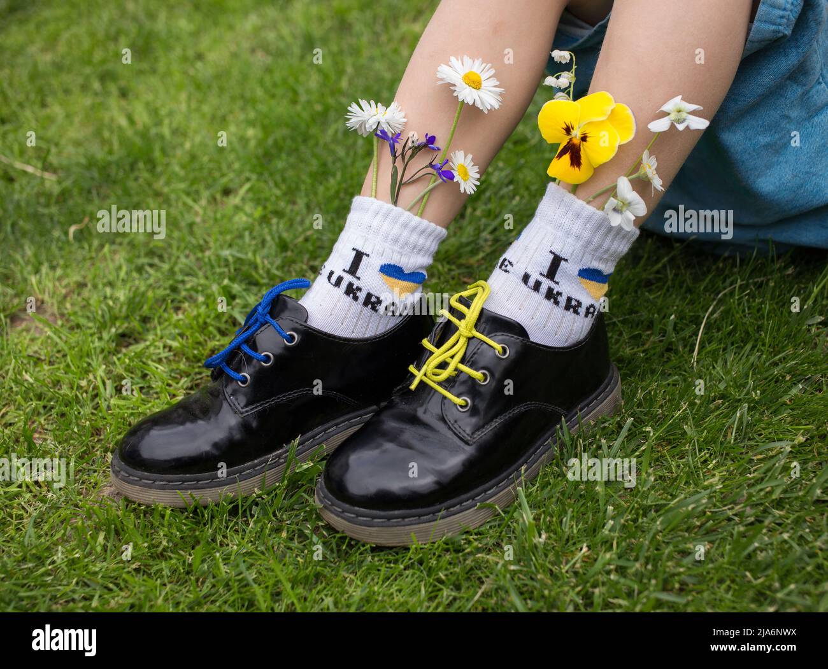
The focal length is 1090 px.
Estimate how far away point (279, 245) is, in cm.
84.9
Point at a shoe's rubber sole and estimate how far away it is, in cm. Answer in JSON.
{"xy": [464, 512], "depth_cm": 60.1}
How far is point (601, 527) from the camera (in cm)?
59.5
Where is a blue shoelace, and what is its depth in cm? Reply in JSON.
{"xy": [254, 325], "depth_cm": 64.3}
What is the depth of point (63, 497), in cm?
65.2
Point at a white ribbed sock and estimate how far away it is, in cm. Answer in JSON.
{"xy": [559, 268], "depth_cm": 62.2}
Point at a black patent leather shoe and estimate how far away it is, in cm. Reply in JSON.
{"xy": [264, 406], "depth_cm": 63.1}
